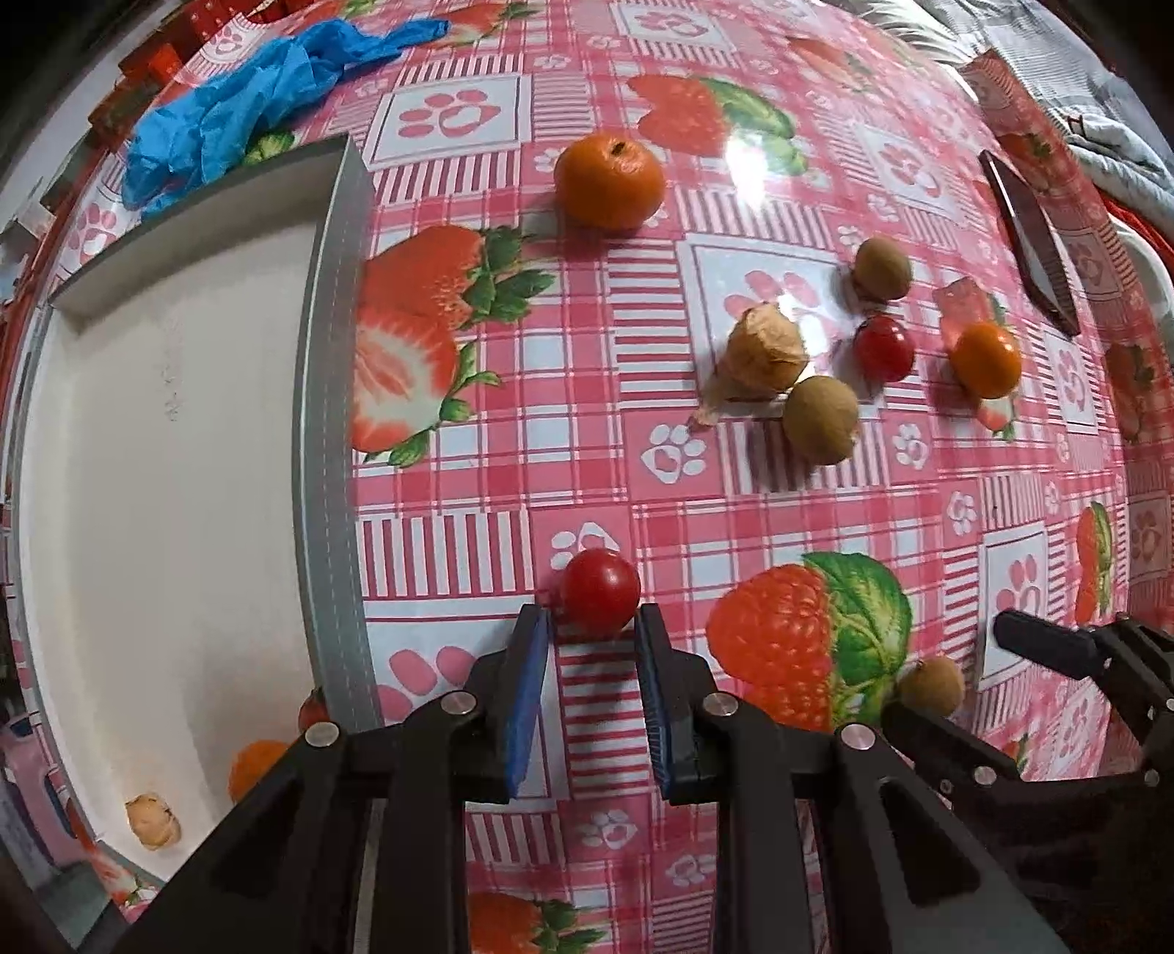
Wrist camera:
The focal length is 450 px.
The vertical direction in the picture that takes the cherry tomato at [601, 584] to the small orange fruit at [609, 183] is up.
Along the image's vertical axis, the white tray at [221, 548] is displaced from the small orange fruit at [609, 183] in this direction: down.
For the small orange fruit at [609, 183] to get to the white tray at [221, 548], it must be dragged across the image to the left.
